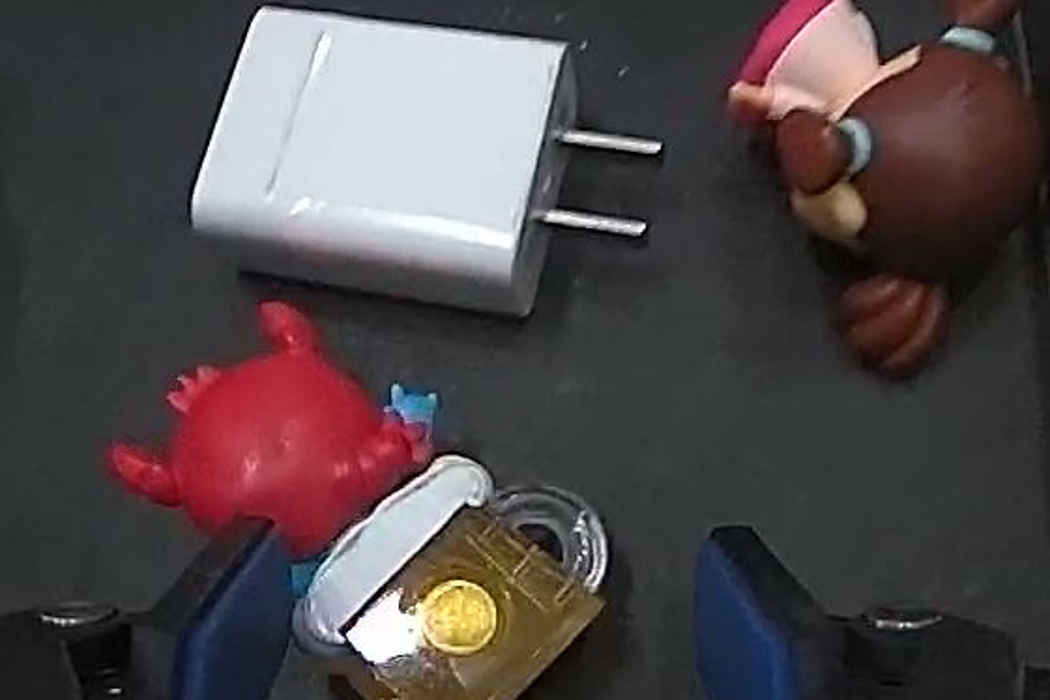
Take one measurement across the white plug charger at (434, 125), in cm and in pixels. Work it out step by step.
Physical span ≈ 3.7 cm
Opposite edges: (406, 296), (451, 31)
Span in the image = sqrt((451 - 406)^2 + (296 - 31)^2) = 269 px
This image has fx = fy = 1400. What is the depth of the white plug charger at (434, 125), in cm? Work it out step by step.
Distance = focal length * physical span / span in the image = 1400 * 3.7 / 269 = 19.3 cm
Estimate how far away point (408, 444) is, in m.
0.142
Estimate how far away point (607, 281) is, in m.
0.194
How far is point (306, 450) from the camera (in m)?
0.139
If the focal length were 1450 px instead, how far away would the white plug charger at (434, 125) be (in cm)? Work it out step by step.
Distance = focal length * physical span / span in the image = 1450 * 3.7 / 269 = 19.9 cm
